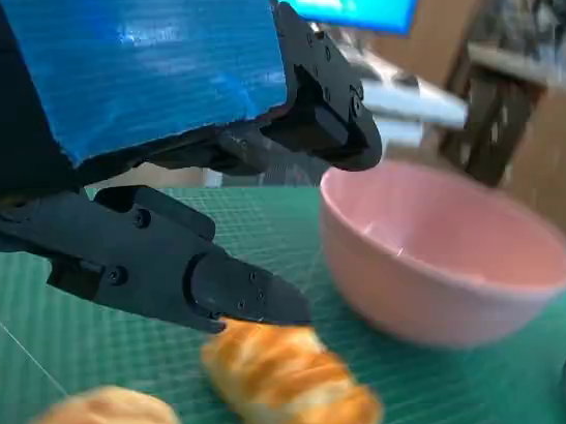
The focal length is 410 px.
Who is nearer to the camera, pixel x=18, y=354 or the bowl located at x=438, y=253?
Answer:
Pixel x=18, y=354.
Report the depth value at pixel x=497, y=325.
Answer:
25.4 centimeters.
Depth check: is pixel x=353, y=229 in front of pixel x=466, y=355 from the camera's point of view?
Answer:
Yes.
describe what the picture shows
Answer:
A black gripper with blue tape on it is above a green mat holding a pink bowl and some bread-like items, with a blurry background behind.
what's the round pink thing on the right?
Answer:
a pink bowl
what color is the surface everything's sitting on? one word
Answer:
Green
